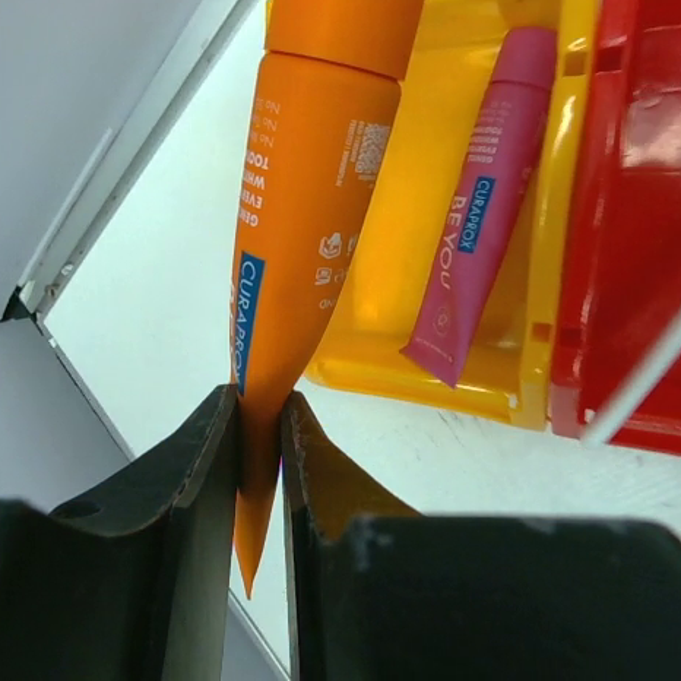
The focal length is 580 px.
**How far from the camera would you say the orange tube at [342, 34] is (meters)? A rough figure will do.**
About 0.10 meters.

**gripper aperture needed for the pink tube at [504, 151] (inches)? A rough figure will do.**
About 1 inch.

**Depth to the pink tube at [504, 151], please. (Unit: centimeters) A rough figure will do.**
About 24 centimeters.

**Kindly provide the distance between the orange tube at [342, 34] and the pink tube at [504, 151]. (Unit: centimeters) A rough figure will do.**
About 16 centimeters.

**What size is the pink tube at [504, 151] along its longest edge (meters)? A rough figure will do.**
About 0.15 meters.

